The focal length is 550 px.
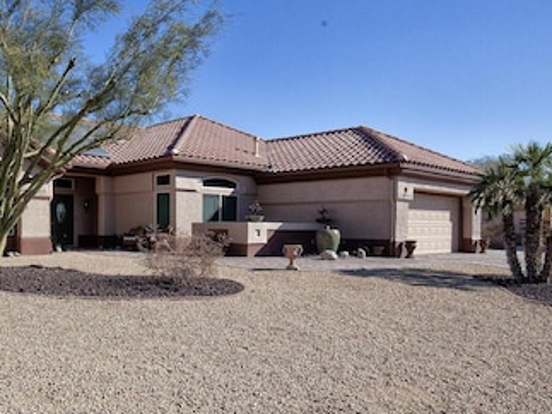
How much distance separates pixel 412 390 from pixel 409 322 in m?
3.40

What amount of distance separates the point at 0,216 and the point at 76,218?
1084cm

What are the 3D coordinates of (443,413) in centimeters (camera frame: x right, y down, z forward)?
(143, 179, 488)

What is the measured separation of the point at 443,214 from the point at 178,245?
15788mm

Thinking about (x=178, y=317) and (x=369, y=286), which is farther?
(x=369, y=286)

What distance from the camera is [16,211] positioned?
12.3 meters

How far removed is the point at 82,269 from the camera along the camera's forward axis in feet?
47.1

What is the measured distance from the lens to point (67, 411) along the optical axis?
4.31m

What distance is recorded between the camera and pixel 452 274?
15.4 m

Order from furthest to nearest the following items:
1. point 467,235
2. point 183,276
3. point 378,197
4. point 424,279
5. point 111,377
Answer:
point 467,235 → point 378,197 → point 424,279 → point 183,276 → point 111,377

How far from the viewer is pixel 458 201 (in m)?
25.3

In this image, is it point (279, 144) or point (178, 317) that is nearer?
point (178, 317)

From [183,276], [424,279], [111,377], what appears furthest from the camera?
[424,279]

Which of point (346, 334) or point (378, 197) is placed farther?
point (378, 197)

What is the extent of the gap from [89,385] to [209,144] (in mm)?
19001

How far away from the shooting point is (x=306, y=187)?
2278 centimetres

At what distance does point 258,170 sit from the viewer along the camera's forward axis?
23110 mm

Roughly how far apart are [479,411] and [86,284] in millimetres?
8414

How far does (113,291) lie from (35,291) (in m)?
1.54

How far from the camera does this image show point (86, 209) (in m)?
23.2

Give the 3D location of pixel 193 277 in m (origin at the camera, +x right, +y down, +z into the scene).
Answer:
(-1.71, 1.47, 11.22)

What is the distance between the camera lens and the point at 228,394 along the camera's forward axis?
5.01 metres

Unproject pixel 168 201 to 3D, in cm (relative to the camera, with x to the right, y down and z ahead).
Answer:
(-413, -21, 2071)
